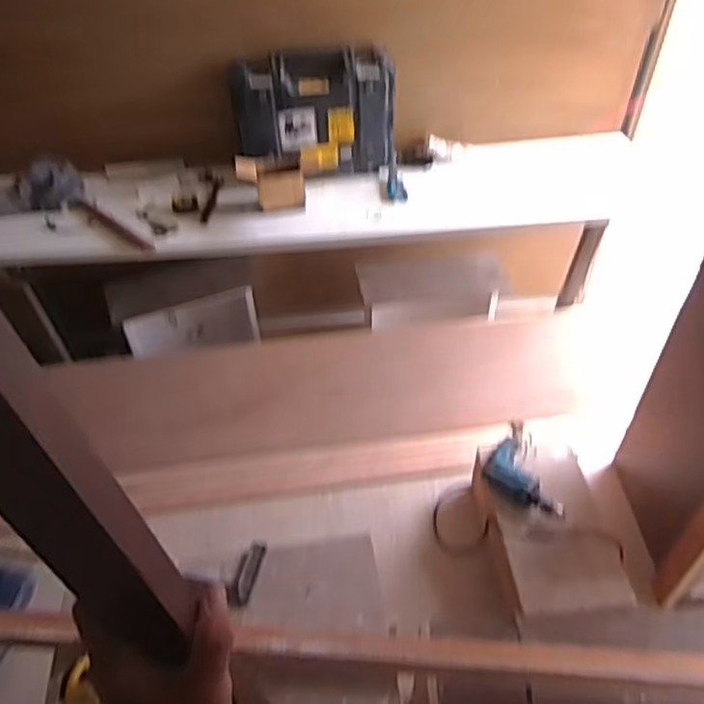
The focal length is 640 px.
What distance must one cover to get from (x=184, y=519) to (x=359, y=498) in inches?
21.05

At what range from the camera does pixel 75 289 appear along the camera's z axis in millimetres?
1877

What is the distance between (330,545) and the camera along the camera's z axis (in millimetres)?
1298

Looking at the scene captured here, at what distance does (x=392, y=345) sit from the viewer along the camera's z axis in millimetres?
2077

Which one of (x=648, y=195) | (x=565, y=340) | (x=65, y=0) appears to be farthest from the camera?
(x=565, y=340)

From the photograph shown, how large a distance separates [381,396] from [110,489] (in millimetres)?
1778

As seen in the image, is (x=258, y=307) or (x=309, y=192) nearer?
(x=309, y=192)

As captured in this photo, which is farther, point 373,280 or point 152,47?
point 373,280

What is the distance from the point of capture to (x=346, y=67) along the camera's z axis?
1.63 meters

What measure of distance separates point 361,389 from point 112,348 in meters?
0.81

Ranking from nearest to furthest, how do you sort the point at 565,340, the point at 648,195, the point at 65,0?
the point at 65,0 < the point at 648,195 < the point at 565,340

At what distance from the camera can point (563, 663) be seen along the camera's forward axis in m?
1.13

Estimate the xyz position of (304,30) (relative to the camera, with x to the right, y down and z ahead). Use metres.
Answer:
(-0.128, -0.860, 1.704)

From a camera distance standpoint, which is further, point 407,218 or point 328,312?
point 328,312

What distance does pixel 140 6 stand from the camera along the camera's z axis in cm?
168.8

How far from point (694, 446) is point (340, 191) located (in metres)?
1.15

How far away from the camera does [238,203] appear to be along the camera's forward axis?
1786 mm

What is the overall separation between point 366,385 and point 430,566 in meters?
0.61

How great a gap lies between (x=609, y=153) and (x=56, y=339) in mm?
1762

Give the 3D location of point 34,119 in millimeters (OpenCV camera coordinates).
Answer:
(-916, -671, 1838)

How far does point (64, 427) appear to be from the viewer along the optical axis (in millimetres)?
297

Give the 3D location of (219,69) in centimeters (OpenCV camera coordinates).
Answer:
(-37.0, -78.7, 178.0)

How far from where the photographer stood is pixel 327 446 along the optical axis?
6.947 feet
